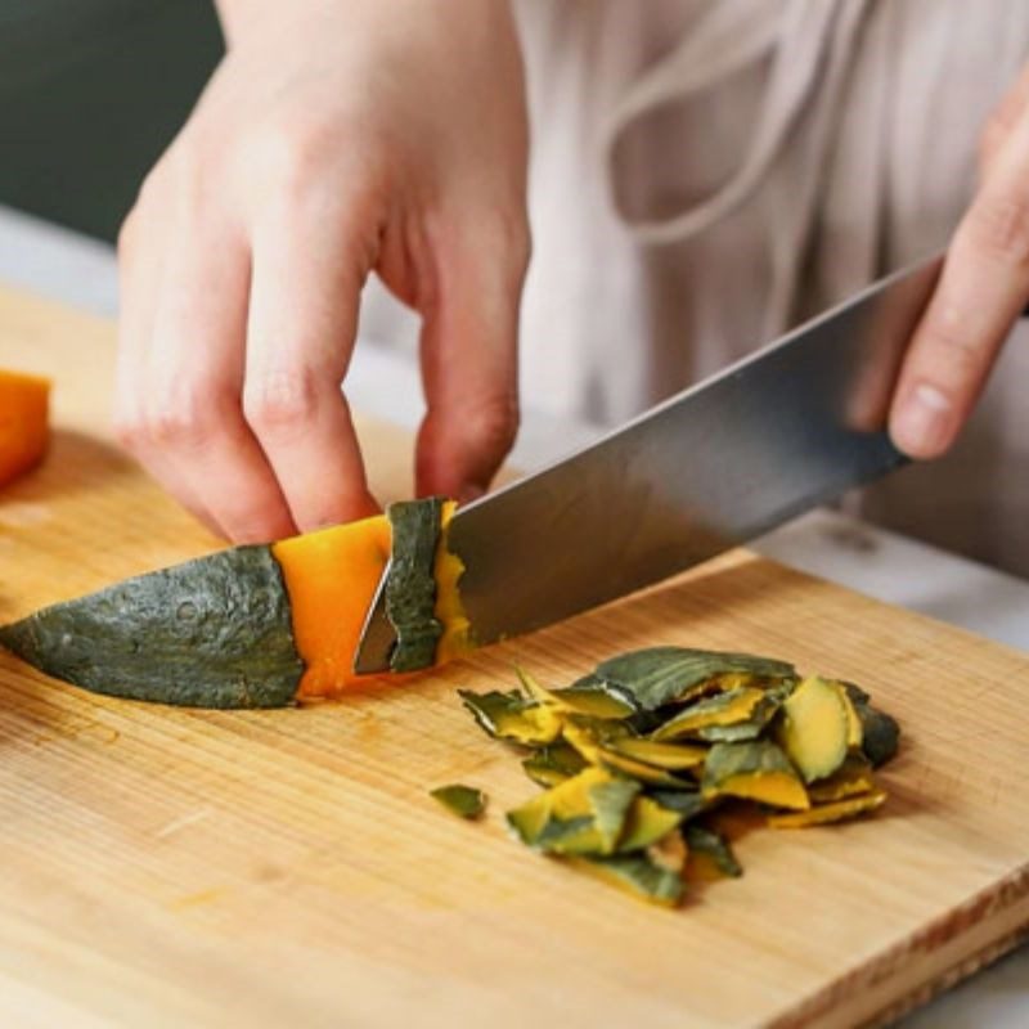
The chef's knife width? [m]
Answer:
I'd estimate 0.04 m.
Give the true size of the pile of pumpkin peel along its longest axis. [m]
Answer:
Looks like 0.10 m.
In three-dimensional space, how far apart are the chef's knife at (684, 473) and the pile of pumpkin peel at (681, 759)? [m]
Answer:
My estimate is 0.12 m.
